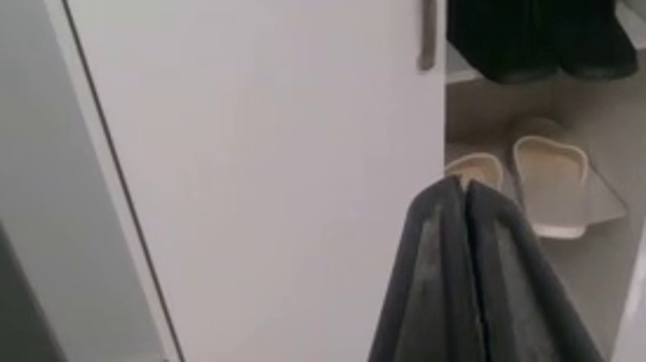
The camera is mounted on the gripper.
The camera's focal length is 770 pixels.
- measured distance the cabinet at pixel [264, 156] to the surface at [34, 163]: 442 millimeters
- the cabinet at pixel [264, 156] depth estimate: 648 millimeters
- the surface at [118, 276] camera depth: 1100 millimeters
- spatial distance the surface at [600, 57] to the surface at [276, 38]: 321 millimeters
- estimated depth of the surface at [22, 276]: 1049 millimeters
- range to the surface at [276, 38]: 590 millimeters
